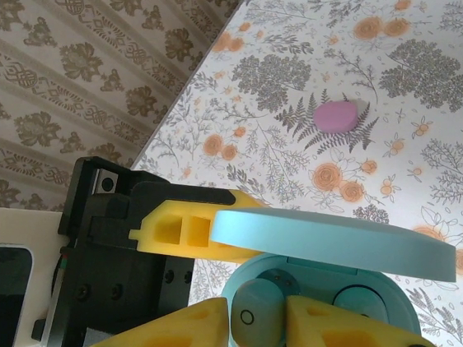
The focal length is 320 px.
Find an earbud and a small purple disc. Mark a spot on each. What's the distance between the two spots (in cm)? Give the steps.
Earbud: at (259, 302), depth: about 8.6 cm
Small purple disc: at (334, 117), depth: about 44.0 cm
Gap across the image: about 16.9 cm
Depth gap = 44.0 - 8.6 = 35.4 cm
Total distance = sqrt(gap across the image^2 + depth gap^2) = sqrt(16.9^2 + 35.4^2) = 39.2 cm
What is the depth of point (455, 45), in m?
0.41
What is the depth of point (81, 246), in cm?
12.5
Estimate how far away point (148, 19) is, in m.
0.60
